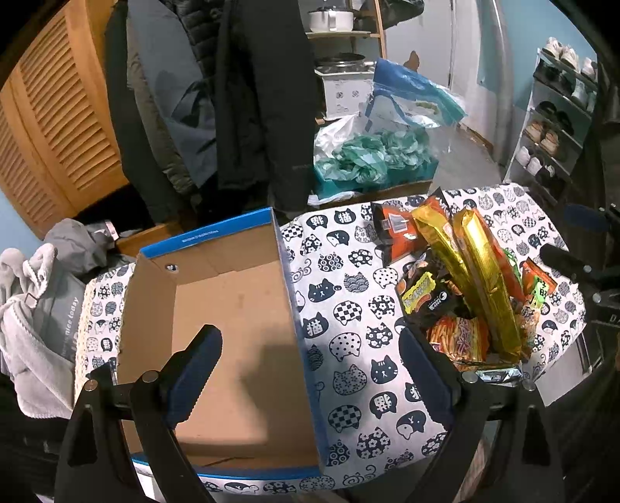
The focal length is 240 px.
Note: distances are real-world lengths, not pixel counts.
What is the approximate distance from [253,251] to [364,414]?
0.909 ft

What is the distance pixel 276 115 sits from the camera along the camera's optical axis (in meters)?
0.397

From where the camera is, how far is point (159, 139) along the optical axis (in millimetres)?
417

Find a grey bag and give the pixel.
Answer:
(39,309)

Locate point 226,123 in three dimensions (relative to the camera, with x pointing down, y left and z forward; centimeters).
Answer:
(-33.1, 19.6, 47.9)

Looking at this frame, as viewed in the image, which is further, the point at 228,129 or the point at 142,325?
the point at 228,129

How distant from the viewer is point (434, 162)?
21.18 inches

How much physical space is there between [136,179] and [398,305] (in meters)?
0.671

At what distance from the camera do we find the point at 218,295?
368 mm

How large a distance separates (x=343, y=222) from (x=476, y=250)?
23.0 cm

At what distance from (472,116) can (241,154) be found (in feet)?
5.746

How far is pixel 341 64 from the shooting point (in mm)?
583

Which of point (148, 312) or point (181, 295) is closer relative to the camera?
point (148, 312)

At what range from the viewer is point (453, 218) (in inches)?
11.43

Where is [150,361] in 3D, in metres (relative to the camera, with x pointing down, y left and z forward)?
(0.142, 0.222, 0.259)

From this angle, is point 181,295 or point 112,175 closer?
point 181,295

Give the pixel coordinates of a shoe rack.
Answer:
[558,116]

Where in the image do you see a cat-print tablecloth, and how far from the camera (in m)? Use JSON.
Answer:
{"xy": [349, 309], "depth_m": 0.316}

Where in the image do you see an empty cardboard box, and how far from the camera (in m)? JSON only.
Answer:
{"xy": [233, 321], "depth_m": 0.340}

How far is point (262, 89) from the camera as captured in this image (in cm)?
36.2

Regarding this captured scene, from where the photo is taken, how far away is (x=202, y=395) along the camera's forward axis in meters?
0.275

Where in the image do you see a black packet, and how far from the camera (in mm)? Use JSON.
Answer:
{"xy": [430, 300], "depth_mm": 268}
